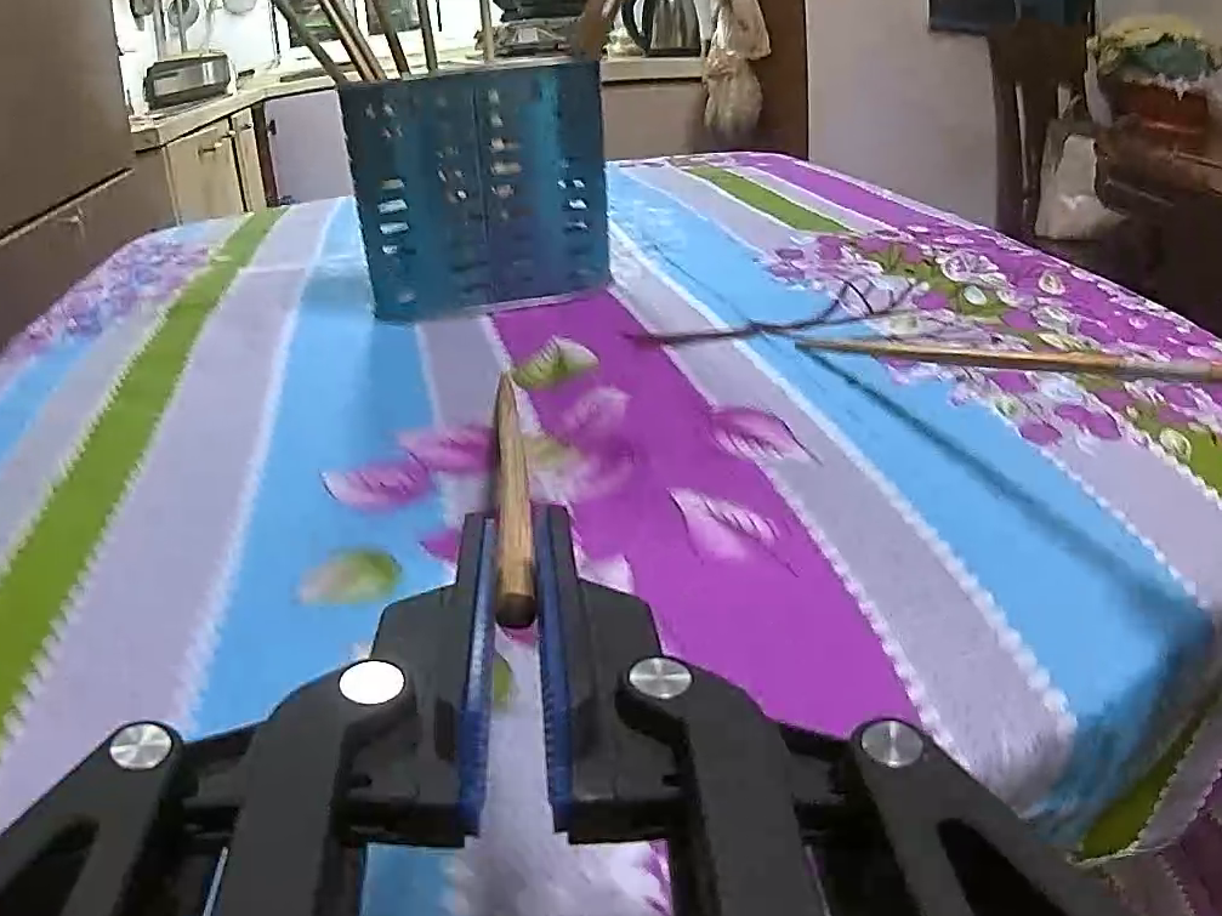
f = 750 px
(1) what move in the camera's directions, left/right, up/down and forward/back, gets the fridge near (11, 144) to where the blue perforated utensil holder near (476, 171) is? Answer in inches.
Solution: right by 24.0, down by 6.5 and back by 13.7
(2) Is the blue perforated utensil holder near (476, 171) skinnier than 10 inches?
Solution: yep
